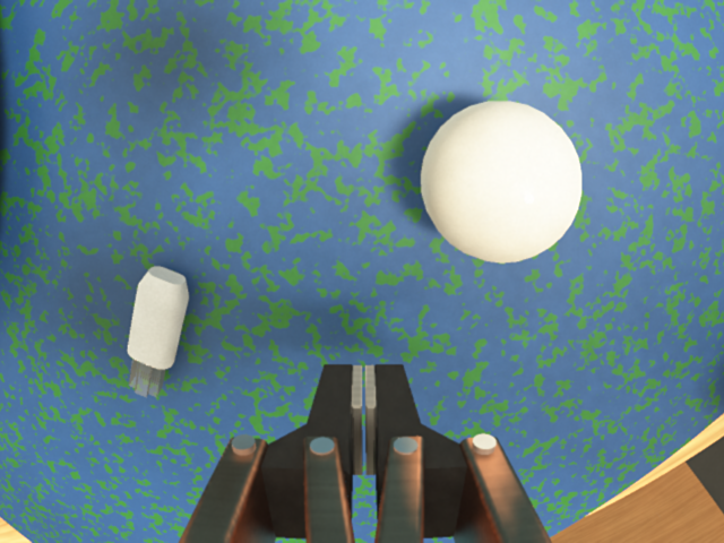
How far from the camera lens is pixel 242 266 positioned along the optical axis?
0.148 m

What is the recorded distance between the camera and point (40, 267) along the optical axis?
0.483 feet

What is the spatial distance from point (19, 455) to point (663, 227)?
0.313 metres

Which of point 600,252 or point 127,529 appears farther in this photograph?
point 127,529

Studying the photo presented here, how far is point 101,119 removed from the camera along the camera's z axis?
0.129 meters

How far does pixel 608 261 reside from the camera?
148 mm

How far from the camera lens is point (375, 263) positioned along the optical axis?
0.485 feet

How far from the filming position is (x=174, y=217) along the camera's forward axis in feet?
0.465

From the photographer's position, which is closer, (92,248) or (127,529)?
(92,248)

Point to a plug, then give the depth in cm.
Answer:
[156, 328], 14.3 cm

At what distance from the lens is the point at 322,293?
152 millimetres

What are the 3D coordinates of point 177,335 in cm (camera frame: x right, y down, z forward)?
(-6.3, 2.2, 14.8)

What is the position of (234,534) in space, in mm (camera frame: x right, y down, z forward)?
(-20, 41, 63)

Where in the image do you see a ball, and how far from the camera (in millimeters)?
(501,181), 97 millimeters

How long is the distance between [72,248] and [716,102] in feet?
0.784

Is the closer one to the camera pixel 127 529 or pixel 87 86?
pixel 87 86

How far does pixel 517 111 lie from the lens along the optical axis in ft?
0.332

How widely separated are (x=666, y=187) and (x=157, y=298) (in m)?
0.178

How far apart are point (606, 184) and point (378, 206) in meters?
0.077
